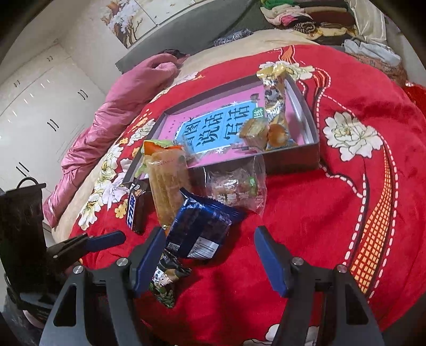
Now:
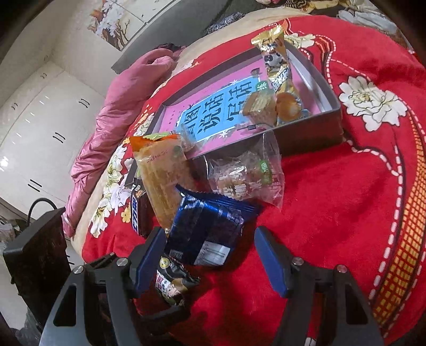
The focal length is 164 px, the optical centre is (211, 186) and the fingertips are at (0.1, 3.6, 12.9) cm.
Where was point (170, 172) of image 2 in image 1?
[175, 177]
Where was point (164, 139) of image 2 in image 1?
[171, 148]
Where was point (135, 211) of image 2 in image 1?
[132, 208]
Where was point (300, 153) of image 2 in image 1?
[282, 174]
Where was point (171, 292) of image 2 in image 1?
[164, 281]
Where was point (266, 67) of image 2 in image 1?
[265, 99]
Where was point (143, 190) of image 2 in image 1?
[144, 190]
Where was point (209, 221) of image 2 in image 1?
[204, 220]
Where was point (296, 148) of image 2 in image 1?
[279, 169]
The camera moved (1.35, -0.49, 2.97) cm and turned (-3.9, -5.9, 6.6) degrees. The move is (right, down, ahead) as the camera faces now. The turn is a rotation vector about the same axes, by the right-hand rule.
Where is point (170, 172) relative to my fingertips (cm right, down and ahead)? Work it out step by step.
Same point in image 1: (175, 177)
Lens distortion: small
Without the rotation = (175, 177) rotated by (3.9, 5.9, -6.6) degrees = (191, 169)
Disparity in x = 191 - 170 = 21 px
Pixels from centre = 191 - 211 = -20 px
Depth = (focal length * move right - pixels from centre * move ahead) / disparity = (164 * 1.35 - (-20) * 2.97) / 21 = (221.4 - (-59.4)) / 21 = 280.8 / 21 = 13.4 cm
Right of the camera = (x - centre x) * depth / focal length = (170 - 211) * 13.4 / 164 = -3.3 cm
Down from the camera = (y - centre y) * depth / focal length = (172 - 186) * 13.4 / 164 = -1.1 cm
Offset = (right, down, depth) - fingertips = (-3.3, -1.1, 13.4) - (0.1, 3.6, 12.9) = (-3.4, -4.7, 0.5) cm
Would closing now pinch that exact spot? no
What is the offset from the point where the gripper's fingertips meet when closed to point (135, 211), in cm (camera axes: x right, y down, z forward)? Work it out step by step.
Same point in image 1: (132, 208)
Lens distortion: small
Without the rotation = (132, 208) rotated by (3.9, 5.9, -6.6) degrees = (155, 204)
Disparity in x = 155 - 135 = 20 px
Pixels from centre = 155 - 211 = -56 px
Depth = (focal length * move right - pixels from centre * move ahead) / disparity = (164 * 1.35 - (-56) * 2.97) / 20 = (221.4 - (-166.32)) / 20 = 387.72 / 20 = 19.4 cm
Right of the camera ≈ -9.7 cm
Down from the camera ≈ 3.3 cm
Offset = (right, down, depth) - fingertips = (-9.7, 3.3, 19.4) - (0.1, 3.6, 12.9) = (-9.8, -0.3, 6.5) cm
Would closing now pinch that exact spot? no
